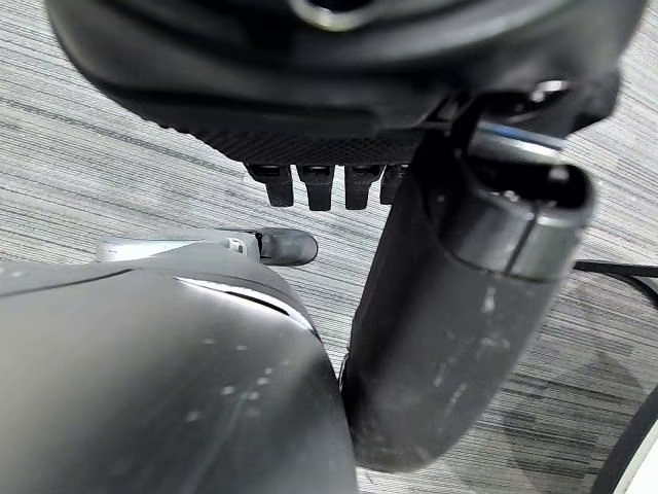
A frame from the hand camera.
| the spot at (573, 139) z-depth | 26.7 inches |
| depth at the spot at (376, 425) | 3.1 inches |
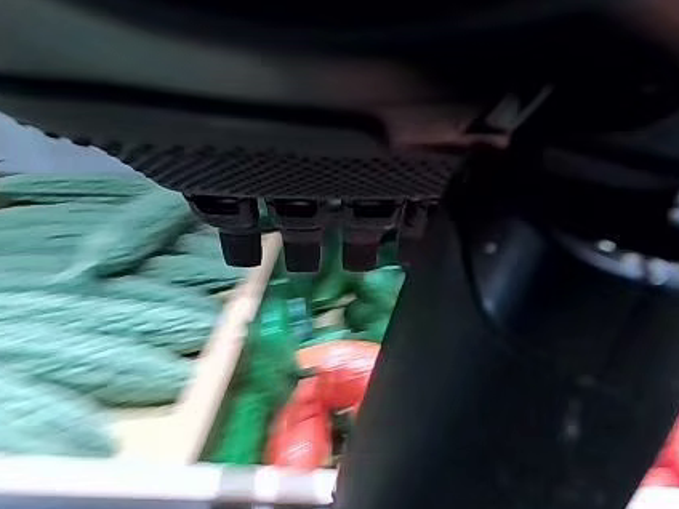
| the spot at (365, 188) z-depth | 3.2 inches |
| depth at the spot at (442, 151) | 2.5 inches |
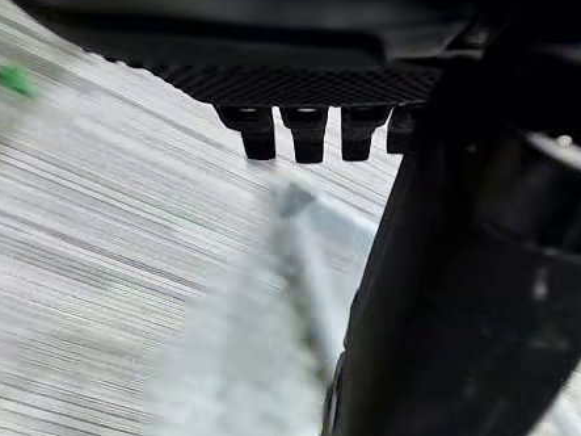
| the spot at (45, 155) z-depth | 28.1 inches |
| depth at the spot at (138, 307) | 26.0 inches |
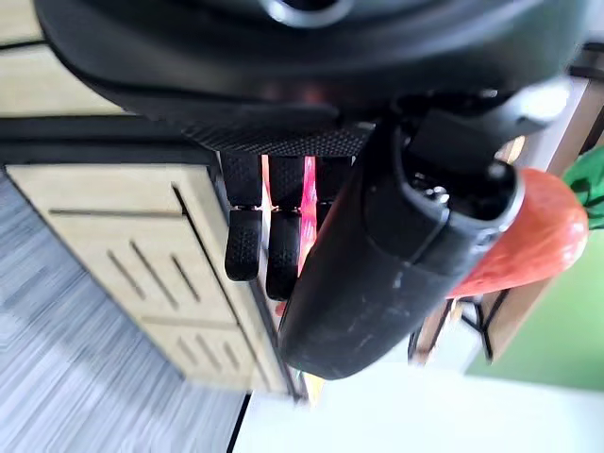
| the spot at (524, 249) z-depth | 3.8 inches |
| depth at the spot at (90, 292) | 34.5 inches |
